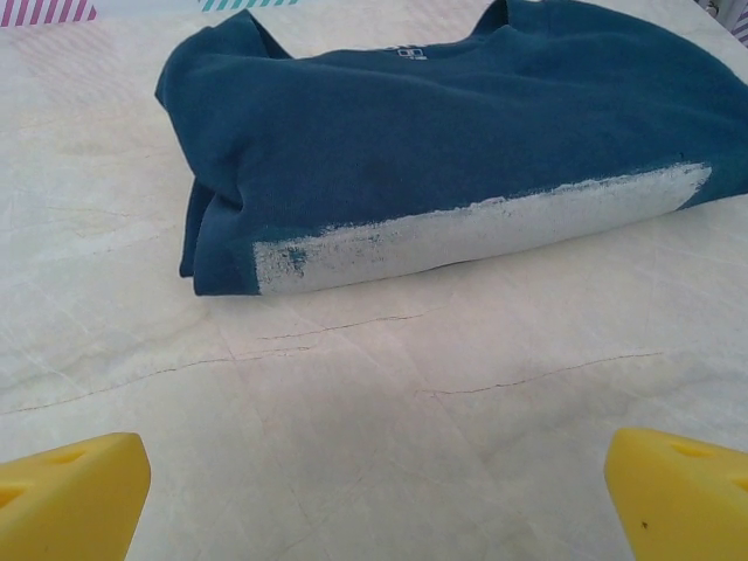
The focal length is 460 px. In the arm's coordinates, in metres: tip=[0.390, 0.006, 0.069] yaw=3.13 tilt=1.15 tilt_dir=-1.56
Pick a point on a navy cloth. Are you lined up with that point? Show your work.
Navy cloth: pixel (562, 92)
Going straight down, the gripper lands at: (384, 522)
Offset right in the picture ~ 0.081 m
Offset up in the picture ~ 0.156 m
Picture right, in the arm's axes = (cos(yaw), sin(yaw)) = (cos(3.13), sin(3.13)) = (-1.000, 0.012)
Picture up, in the arm's axes = (-sin(yaw), cos(yaw)) = (-0.012, -1.000)
Move = offset right * picture right + offset up * picture up = 0.081 * (-1.000, 0.012) + 0.156 * (-0.012, -1.000) = (-0.083, -0.155) m
Target = tip + move = (0.390, 0.006) + (-0.083, -0.155) = (0.307, -0.149) m
Length of the move = sqrt((-0.083)**2 + (-0.155)**2) = 0.176 m
Lined up (within 0.02 m)? 0.176 >= 0.02, so no
